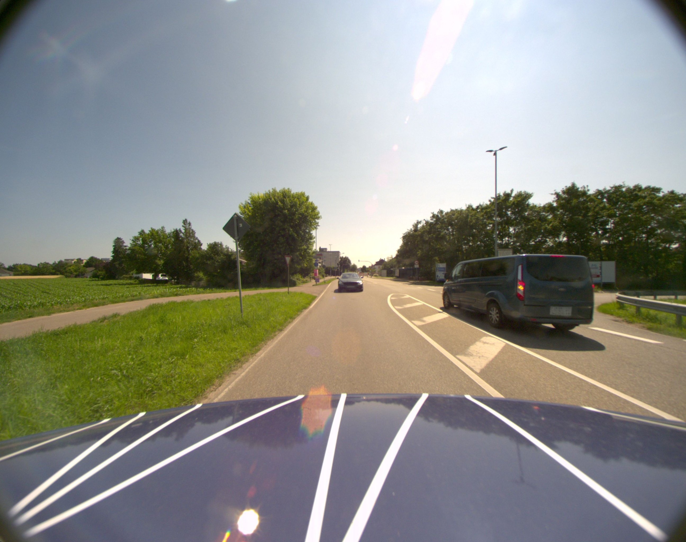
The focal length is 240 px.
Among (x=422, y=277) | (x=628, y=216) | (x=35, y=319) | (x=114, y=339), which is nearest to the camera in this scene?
(x=114, y=339)

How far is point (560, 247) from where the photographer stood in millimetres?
30272

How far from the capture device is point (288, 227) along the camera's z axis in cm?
3150

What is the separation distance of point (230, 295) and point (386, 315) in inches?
624

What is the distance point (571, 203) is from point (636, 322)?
3339 cm

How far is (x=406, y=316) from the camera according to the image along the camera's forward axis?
881cm

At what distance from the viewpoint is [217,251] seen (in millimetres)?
40978

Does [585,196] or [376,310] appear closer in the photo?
[376,310]

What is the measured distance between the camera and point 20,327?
9586 mm

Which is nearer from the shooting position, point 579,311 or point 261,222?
point 579,311

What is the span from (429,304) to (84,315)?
17.3 m

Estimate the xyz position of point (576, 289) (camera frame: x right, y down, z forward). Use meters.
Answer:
(4.26, 0.30, 4.43)

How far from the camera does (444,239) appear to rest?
1330 inches

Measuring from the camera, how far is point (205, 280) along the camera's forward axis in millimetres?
47367

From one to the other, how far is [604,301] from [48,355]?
37.7ft

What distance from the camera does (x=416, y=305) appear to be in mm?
11795

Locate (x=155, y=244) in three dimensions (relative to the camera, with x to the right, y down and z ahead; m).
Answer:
(-46.13, -7.04, 58.93)

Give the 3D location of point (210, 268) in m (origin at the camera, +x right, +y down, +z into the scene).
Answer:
(-22.05, -0.84, 39.56)

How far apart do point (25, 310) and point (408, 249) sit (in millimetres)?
46548

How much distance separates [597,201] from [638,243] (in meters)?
6.59

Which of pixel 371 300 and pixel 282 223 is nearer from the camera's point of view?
pixel 371 300

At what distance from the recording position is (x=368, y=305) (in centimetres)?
1153

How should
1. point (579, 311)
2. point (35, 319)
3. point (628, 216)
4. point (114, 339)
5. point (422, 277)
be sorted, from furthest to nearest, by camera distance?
1. point (422, 277)
2. point (628, 216)
3. point (35, 319)
4. point (114, 339)
5. point (579, 311)
